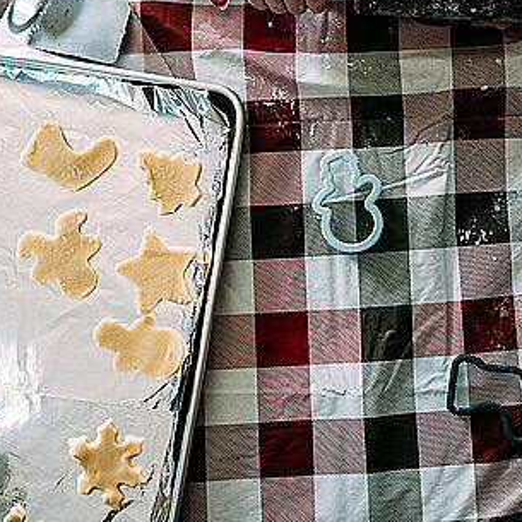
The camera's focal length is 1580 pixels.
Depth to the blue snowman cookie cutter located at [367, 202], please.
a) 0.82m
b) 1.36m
b)
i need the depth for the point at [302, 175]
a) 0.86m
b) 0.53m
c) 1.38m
c)
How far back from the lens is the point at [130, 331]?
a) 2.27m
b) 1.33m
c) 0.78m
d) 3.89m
b)
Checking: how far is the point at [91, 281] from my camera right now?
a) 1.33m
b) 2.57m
a)
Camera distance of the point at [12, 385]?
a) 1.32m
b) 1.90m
a)
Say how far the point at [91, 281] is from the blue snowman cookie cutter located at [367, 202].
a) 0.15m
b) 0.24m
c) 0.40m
b)
